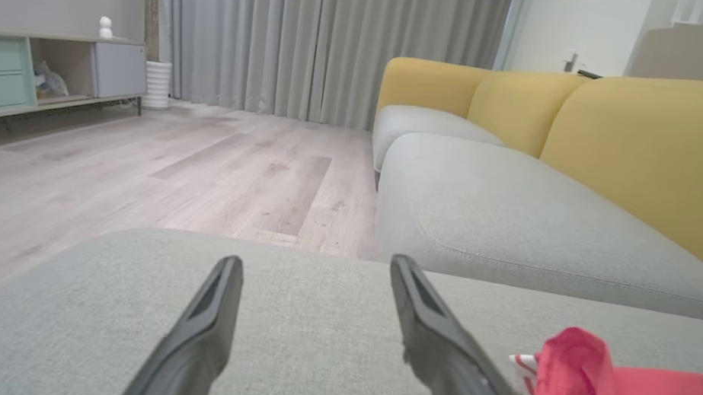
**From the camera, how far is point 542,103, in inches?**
Depth: 65.4 in.

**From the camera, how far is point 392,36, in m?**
Around 3.448 m.

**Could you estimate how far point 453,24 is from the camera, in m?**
Roughly 3.417 m from the viewpoint.

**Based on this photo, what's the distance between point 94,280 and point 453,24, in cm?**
Estimated: 364.5 cm.

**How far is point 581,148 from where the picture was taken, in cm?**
I'd estimate 132.4 cm.

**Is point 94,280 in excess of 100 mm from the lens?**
Yes

